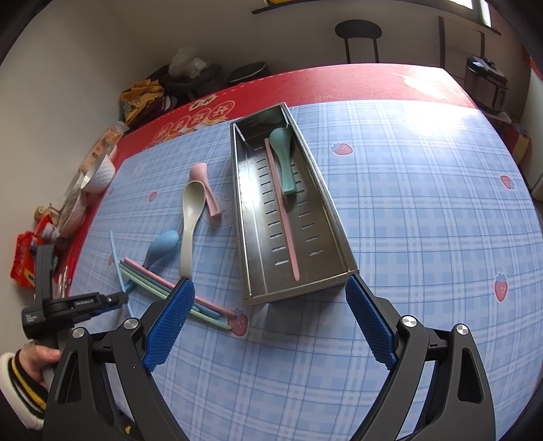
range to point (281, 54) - 89.1 cm
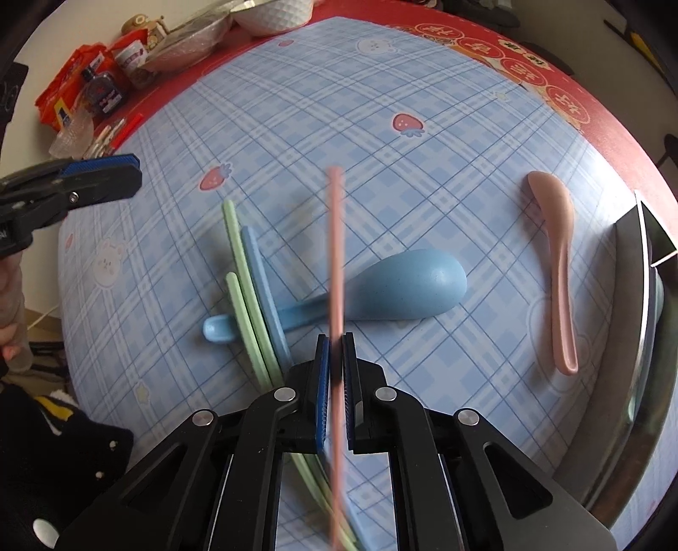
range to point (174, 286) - 16.1 cm
